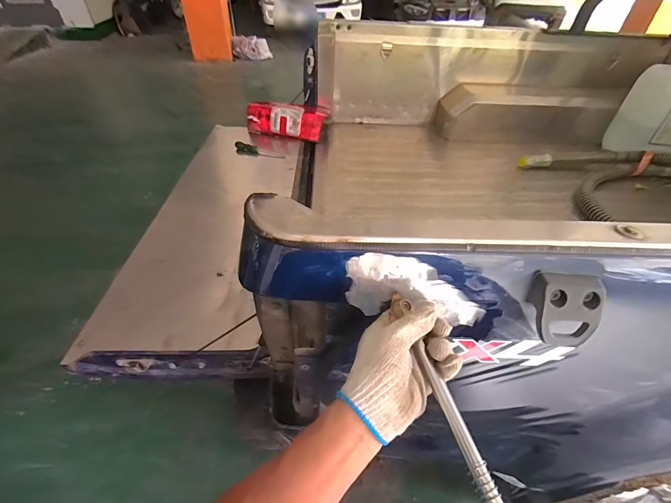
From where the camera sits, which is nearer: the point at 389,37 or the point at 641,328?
the point at 641,328

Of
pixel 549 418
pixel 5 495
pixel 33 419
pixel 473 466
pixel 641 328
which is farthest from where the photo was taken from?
pixel 33 419

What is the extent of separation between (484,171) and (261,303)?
1.298m

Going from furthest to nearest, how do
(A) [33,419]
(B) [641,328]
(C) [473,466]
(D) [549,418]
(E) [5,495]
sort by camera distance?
1. (A) [33,419]
2. (E) [5,495]
3. (D) [549,418]
4. (B) [641,328]
5. (C) [473,466]

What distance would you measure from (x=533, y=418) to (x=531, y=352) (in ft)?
0.757

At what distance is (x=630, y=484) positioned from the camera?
859 mm

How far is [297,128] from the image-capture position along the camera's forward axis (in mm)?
1663

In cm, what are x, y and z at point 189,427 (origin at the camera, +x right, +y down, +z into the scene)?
(-63.6, 76.7, 142.9)

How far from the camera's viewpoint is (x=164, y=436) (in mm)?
1407

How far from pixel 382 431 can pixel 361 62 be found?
1708mm

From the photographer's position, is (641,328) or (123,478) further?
(123,478)

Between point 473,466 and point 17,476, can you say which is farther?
point 17,476

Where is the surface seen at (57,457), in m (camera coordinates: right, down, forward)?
(-1.105, 0.818, 1.304)

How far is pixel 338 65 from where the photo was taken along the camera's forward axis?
1601 mm

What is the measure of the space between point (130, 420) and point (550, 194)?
201.4 centimetres

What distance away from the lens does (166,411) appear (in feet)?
4.791

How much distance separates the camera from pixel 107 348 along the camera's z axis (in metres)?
0.801

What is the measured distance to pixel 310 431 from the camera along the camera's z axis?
311mm

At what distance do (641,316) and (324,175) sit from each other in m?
1.125

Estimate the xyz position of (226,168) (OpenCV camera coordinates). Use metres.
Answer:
(-0.486, -0.370, 1.461)

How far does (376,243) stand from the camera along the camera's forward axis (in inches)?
15.15

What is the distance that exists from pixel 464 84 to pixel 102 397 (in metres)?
2.258

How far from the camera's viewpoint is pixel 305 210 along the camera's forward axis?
41.4 centimetres
